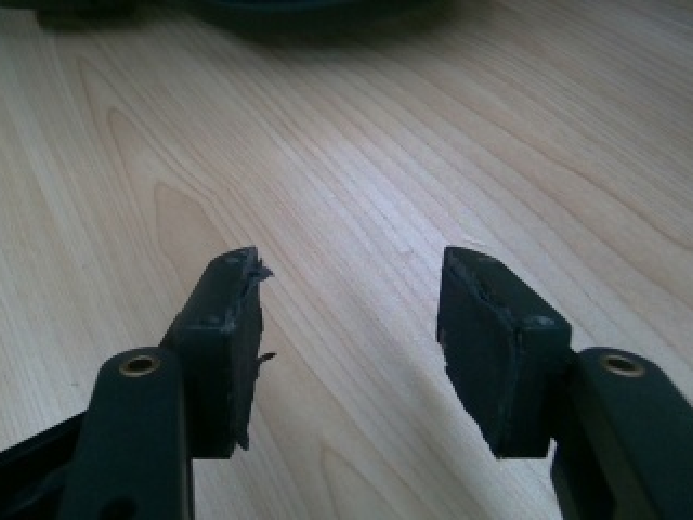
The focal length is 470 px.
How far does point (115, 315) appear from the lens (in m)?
0.17

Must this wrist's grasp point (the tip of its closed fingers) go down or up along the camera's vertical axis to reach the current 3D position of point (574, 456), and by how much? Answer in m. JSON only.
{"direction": "down", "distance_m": 0.021}

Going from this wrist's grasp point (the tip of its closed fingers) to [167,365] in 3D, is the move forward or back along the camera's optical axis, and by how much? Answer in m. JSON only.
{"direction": "back", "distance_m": 0.044}

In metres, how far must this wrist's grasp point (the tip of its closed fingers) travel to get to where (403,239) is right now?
0.06

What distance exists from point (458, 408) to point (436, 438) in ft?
0.04

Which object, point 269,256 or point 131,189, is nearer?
point 269,256

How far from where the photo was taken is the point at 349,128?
0.19 meters

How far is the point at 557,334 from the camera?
72 millimetres

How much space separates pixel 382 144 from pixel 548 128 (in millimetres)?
62

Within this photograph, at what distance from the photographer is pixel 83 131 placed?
8.62 inches

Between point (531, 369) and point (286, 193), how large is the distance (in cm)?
13.0

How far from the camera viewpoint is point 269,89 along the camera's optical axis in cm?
21.1

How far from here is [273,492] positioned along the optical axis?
140 millimetres

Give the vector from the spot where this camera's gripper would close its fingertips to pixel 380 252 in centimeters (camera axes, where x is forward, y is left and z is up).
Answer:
(5.6, -1.1, 0.9)

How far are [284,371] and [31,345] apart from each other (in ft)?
0.34

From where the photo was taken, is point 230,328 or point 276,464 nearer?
point 230,328

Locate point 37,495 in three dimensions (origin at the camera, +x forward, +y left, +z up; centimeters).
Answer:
(5.7, 4.0, -3.0)

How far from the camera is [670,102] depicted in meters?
0.18

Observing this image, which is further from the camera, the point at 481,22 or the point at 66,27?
the point at 66,27

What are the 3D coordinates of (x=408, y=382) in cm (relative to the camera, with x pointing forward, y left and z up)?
(14.9, -1.9, -3.8)

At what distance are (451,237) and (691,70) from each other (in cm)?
11.1

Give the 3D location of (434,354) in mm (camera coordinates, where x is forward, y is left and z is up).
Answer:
(151, -27, -30)

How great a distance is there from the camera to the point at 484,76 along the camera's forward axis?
0.20 m

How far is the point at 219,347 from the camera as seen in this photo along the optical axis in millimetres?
71

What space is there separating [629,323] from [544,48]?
116 millimetres

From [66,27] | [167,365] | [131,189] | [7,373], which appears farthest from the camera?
[66,27]

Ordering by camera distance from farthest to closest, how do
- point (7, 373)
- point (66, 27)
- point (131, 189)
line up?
point (66, 27) > point (131, 189) > point (7, 373)
